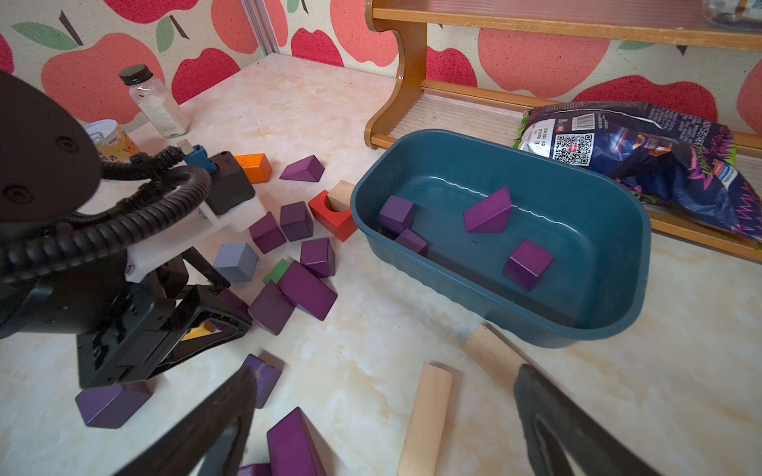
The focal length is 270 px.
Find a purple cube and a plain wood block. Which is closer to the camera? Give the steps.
Purple cube: pixel (530, 260), depth ≈ 24.5 cm
Plain wood block: pixel (419, 457), depth ≈ 18.6 cm
Depths: 18.6 < 24.5
Answer: plain wood block
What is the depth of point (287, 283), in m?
0.25
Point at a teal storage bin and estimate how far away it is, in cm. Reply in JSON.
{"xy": [575, 212], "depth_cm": 28.0}
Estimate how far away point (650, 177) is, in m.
0.26
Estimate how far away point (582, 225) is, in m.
0.28
